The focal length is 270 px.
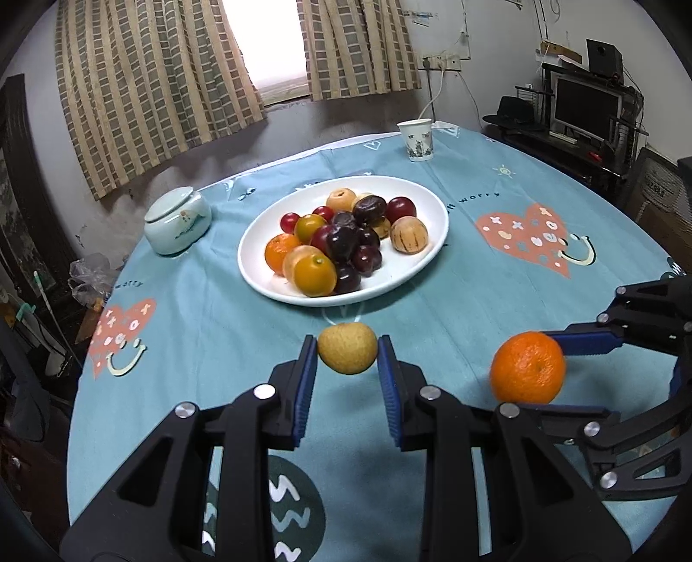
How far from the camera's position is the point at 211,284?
311 mm

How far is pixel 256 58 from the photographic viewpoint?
75.6 centimetres

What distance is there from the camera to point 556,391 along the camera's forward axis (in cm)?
9.5

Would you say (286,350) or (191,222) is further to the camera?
(191,222)

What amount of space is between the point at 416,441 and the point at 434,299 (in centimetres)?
18.3

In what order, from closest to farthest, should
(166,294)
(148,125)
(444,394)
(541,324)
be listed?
(444,394) < (541,324) < (166,294) < (148,125)

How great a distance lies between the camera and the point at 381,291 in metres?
0.229

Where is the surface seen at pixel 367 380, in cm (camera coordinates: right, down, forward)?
(1.7, 8.2, 19.4)

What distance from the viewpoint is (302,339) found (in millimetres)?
231

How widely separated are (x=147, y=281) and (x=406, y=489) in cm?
44.5

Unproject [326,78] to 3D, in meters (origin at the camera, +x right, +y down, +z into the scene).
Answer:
(-0.073, -0.738, 0.802)

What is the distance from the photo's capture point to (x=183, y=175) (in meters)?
0.950

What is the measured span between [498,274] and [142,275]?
0.524 metres

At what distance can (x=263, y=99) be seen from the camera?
2.860 ft

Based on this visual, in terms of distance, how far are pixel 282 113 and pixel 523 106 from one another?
109.6 cm

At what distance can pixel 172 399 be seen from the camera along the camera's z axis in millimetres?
194

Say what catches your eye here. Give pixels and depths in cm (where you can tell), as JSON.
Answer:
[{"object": "small yellow-brown pear", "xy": [347, 347], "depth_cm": 11.2}, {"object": "white oval plate", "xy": [396, 269]}, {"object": "pale green lidded ceramic jar", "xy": [176, 221], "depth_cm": 36.6}, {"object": "paper cup", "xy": [416, 139], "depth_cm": 46.5}, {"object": "blue printed cloth", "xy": [216, 324], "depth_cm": 26.0}, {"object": "monitor", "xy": [584, 108]}]

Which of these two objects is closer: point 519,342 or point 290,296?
point 519,342
